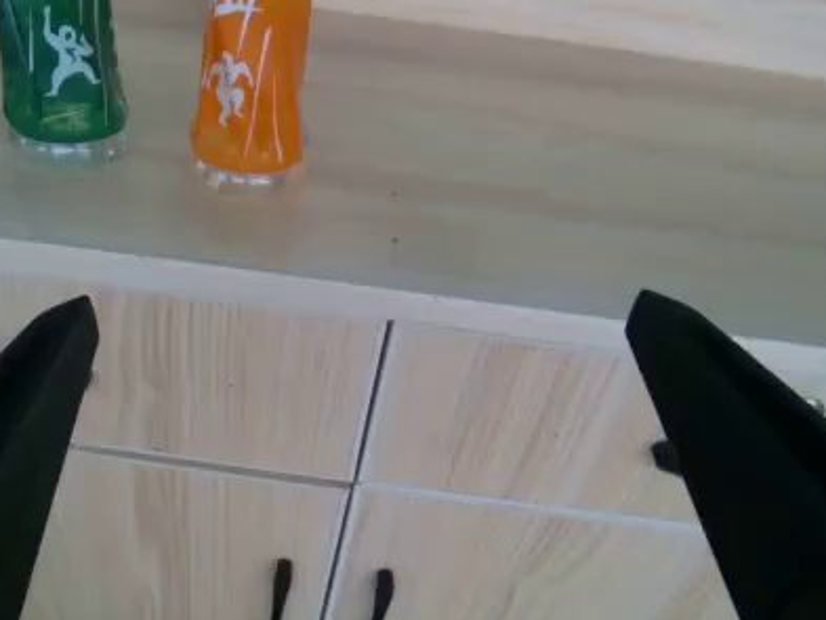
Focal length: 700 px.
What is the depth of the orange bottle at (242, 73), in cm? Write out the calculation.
True size ~ 5.1 cm
Edges: (202, 71), (301, 78)
Apparent size = sqrt((301 - 202)**2 + (78 - 71)**2) = 99 px
Distance from the camera = focal length * true size / apparent size = 700 * 5.1 / 99 = 36.1 cm
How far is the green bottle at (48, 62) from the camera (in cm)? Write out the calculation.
True size ~ 5.9 cm
Edges: (2, 67), (113, 56)
Apparent size = sqrt((113 - 2)**2 + (67 - 56)**2) = 112 px
Distance from the camera = focal length * true size / apparent size = 700 * 5.9 / 112 = 36.9 cm
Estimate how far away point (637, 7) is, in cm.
67.8
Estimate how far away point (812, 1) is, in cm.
67.1
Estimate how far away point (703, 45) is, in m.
0.70
